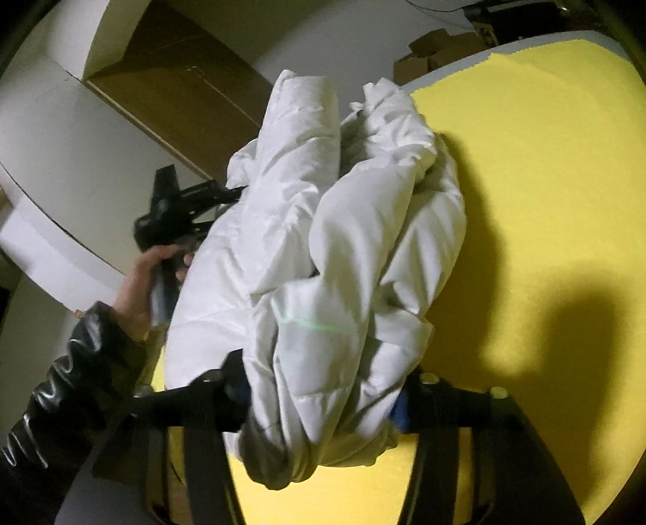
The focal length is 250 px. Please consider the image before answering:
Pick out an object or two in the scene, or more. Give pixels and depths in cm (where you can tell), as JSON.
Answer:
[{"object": "table", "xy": [545, 182]}, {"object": "jacket", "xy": [347, 250], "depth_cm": 9.1}, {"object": "brown panel", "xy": [181, 80], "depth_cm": 86.3}]

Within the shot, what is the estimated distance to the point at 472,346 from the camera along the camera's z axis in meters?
0.14

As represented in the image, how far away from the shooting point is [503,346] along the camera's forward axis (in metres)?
0.12

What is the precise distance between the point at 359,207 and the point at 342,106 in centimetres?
186.3

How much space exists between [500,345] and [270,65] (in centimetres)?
198.0

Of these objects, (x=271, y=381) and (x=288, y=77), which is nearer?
(x=271, y=381)

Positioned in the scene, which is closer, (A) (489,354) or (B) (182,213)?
(A) (489,354)

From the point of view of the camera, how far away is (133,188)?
64.4 centimetres

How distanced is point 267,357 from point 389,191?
3.22 inches

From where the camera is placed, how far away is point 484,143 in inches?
7.93

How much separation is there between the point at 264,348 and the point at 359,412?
0.04m

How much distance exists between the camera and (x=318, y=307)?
0.267 ft

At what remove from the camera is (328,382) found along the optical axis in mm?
76

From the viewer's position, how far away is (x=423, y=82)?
31.8 cm

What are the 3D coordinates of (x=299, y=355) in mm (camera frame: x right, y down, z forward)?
(-7, 29, 77)

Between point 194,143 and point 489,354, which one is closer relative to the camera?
point 489,354

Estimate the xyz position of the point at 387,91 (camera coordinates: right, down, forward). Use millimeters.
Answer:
(53, -140, 157)

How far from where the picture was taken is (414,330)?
3.30 inches
